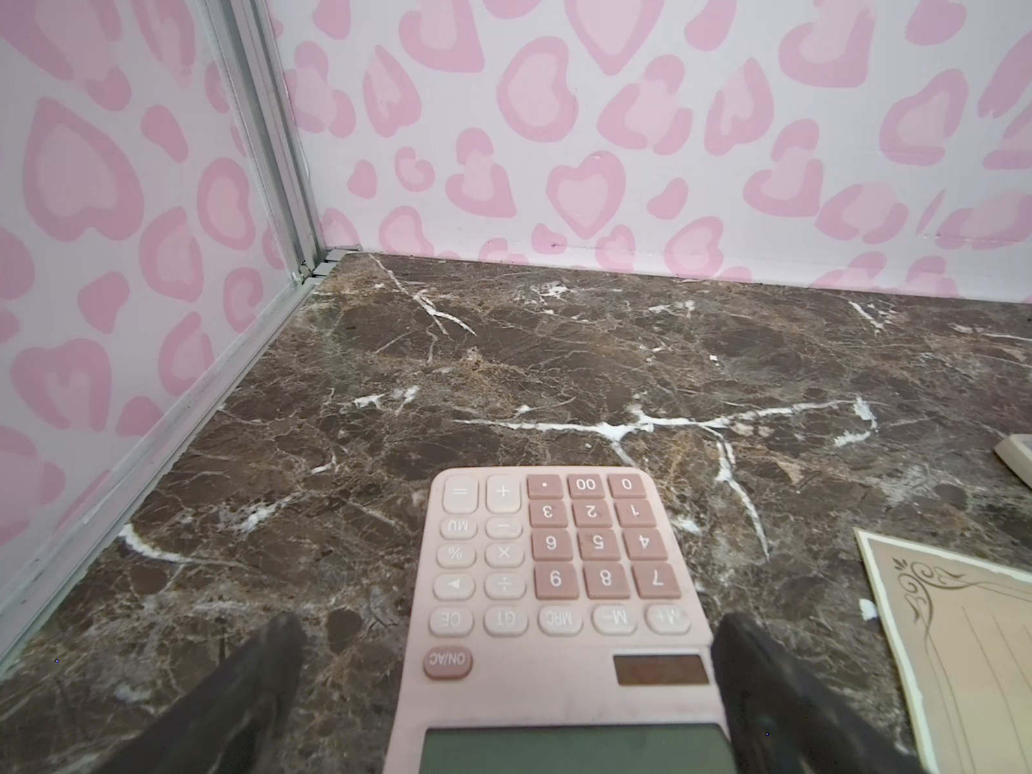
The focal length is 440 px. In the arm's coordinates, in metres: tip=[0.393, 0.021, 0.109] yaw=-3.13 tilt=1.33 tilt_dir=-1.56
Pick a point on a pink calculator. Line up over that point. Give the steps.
Pink calculator: at (559, 668)
Spot straight below the gripper: (497, 733)
Offset right in the image ≈ 0.022 m
Offset up in the image ≈ 0.019 m
Image right, in the arm's axes = (cos(yaw), sin(yaw)) = (cos(-3.13), sin(-3.13)) = (-1.000, -0.012)
Image up, in the arm's axes = (-sin(yaw), cos(yaw)) = (0.012, -1.000)
Move = offset right · image right + offset up · image up = 0.022 · (-1.000, -0.012) + 0.019 · (0.012, -1.000) = (-0.022, -0.019) m
Target = tip + move = (0.393, 0.021) + (-0.022, -0.019) = (0.371, 0.002) m
Distance to move = √((-0.022)² + (-0.019)²) = 0.029 m
Lined up already (within 0.02 m)? 0.029 ≥ 0.02, so no
